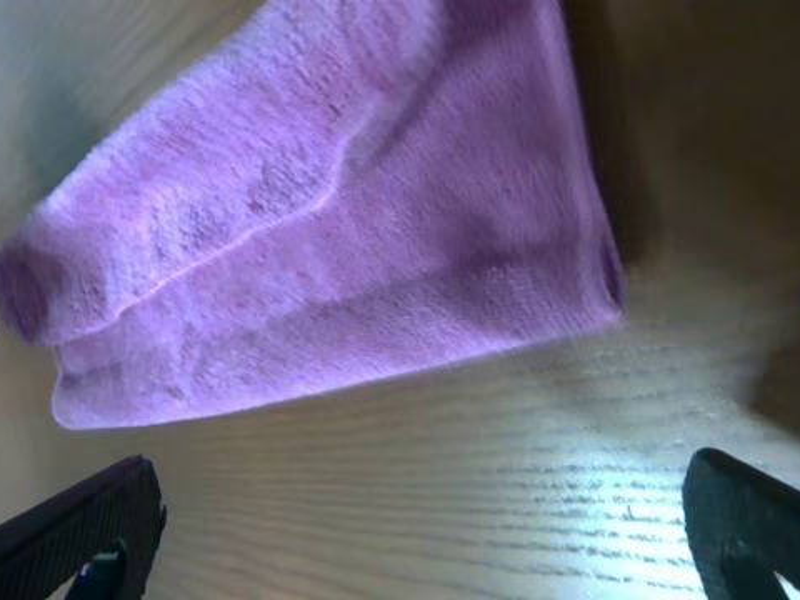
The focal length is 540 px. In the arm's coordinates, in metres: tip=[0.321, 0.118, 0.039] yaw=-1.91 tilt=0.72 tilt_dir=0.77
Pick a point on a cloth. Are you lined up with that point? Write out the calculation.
Cloth: at (325, 230)
Spot straight below the gripper: (540, 417)
Error right in the picture ~ -0.065 m
Error up in the picture ~ 0.046 m
Picture right, in the arm's axes = (cos(yaw), sin(yaw)) = (cos(-1.91), sin(-1.91)) = (-0.333, -0.943)
Picture up, in the arm's axes = (-sin(yaw), cos(yaw)) = (0.943, -0.333)
Move = error right * picture right + error up * picture up = -0.065 * (-0.333, -0.943) + 0.046 * (0.943, -0.333) = (0.065, 0.046) m
Goal = tip + move = (0.321, 0.118) + (0.065, 0.046) = (0.386, 0.164) m
Length of the move = sqrt(0.065**2 + 0.046**2) = 0.080 m
Lined up (within 0.02 m)? 0.080 >= 0.02, so no
